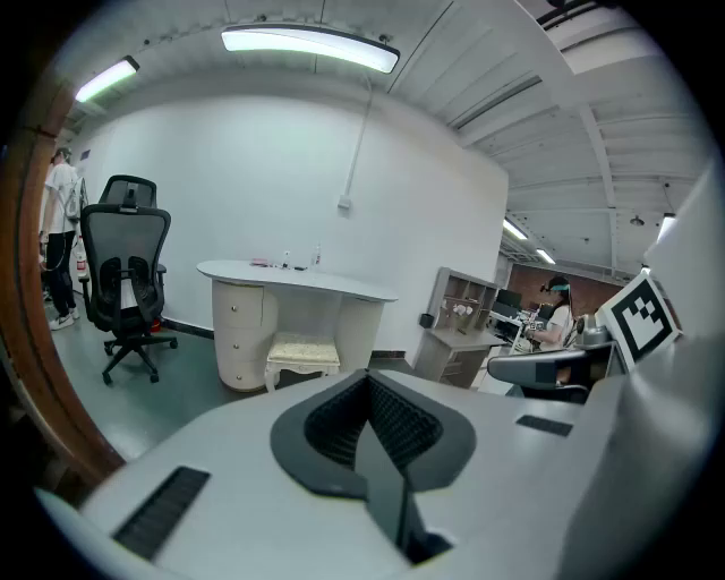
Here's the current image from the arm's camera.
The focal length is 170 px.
Input: Work out how far the stool at column 303, row 357 is from the camera's viewpoint. [feet]
Output: 2.5
Input: which of the surface at column 270, row 236 and the surface at column 462, row 385 does the camera see from farther away
Output: surface at column 462, row 385
Input: Find the distance between the surface at column 293, row 255 and the camera. [feet]
Output: 4.0
Input: closer one? the surface at column 232, row 197 / the surface at column 450, row 264
Output: surface at column 232, row 197
